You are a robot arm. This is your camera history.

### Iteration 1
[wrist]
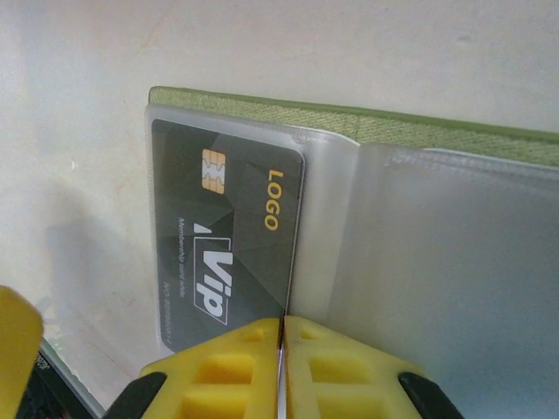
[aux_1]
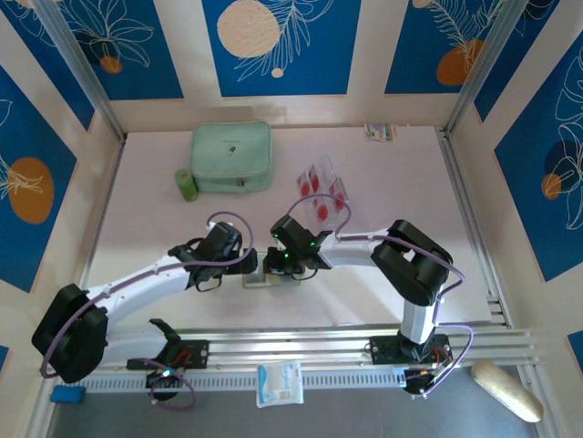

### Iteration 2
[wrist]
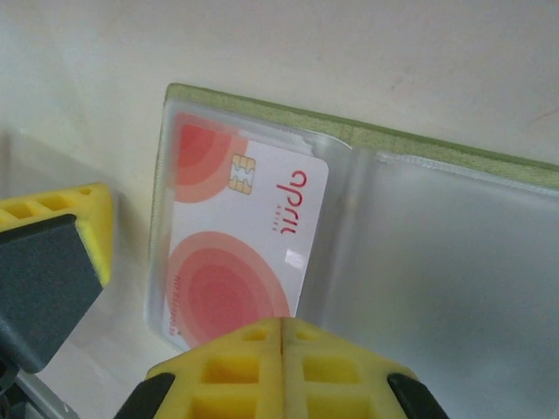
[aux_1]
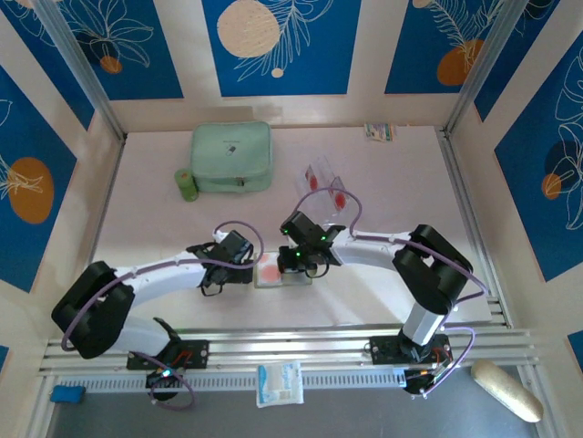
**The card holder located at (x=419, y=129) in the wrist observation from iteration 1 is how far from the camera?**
7.0 centimeters.

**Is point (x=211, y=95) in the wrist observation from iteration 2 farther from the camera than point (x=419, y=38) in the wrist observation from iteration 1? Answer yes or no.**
Yes.

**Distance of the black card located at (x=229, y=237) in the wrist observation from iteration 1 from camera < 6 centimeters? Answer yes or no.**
No.

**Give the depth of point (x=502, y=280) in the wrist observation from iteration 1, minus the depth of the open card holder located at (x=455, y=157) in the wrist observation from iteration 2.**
-2.2 centimeters.

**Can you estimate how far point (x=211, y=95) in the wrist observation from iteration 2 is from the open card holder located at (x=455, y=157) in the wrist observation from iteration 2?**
8.0 centimeters.

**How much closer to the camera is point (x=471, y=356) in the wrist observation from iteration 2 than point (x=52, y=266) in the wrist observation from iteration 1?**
12.8 centimeters.

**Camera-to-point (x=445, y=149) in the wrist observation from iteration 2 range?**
9.0 centimeters.

